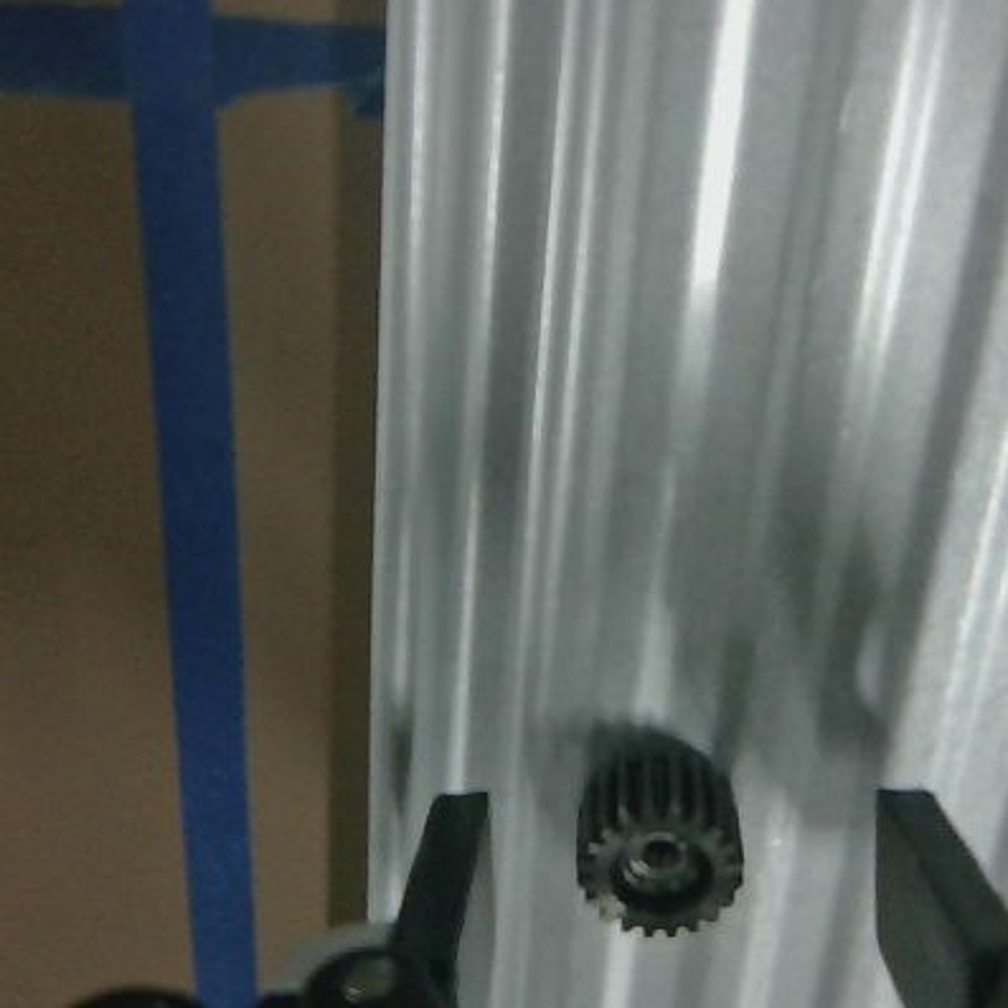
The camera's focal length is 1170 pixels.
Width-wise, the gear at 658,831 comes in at 0.020 metres.
